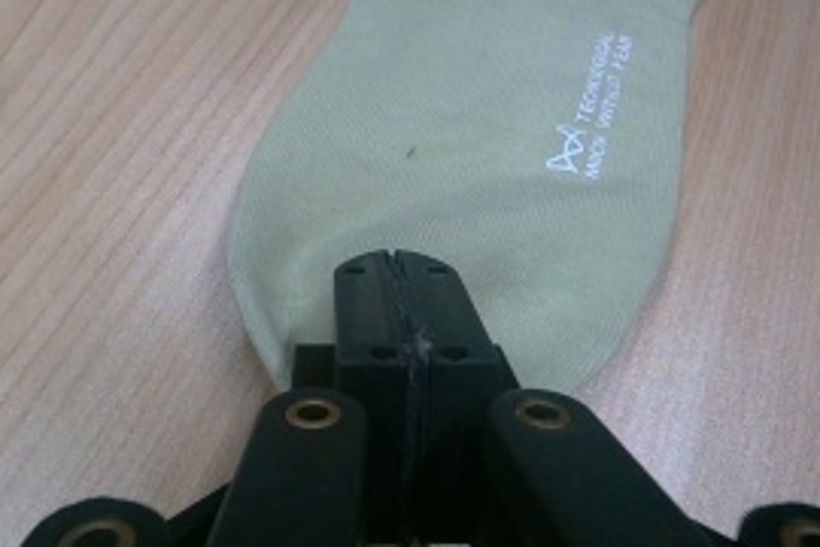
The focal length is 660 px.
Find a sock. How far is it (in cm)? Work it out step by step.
Position in the image: (472, 138)
Opposite edges: (262, 145), (678, 158)
Span in pixels = √((678 − 262)² + (158 − 145)²) = 416 px
Real span ≈ 8.5 cm
Distance from the camera = focal length × real span ÷ span in pixels = 660 × 8.5 ÷ 416 = 13.5 cm
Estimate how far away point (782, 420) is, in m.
0.108
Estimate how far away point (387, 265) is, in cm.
9.9
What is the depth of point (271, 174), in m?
0.125
